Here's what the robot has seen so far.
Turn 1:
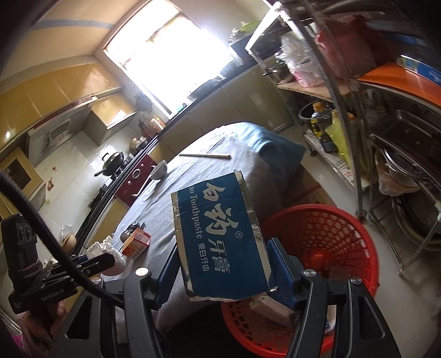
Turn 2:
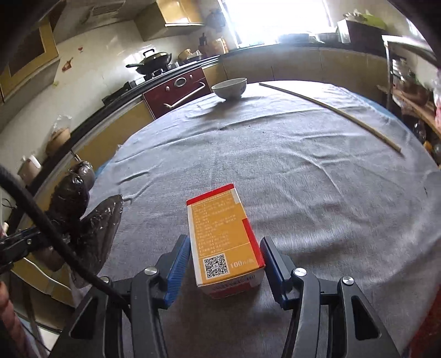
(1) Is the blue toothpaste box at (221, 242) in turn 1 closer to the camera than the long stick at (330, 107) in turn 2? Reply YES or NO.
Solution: YES.
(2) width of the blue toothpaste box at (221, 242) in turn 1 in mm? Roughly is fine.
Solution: 54
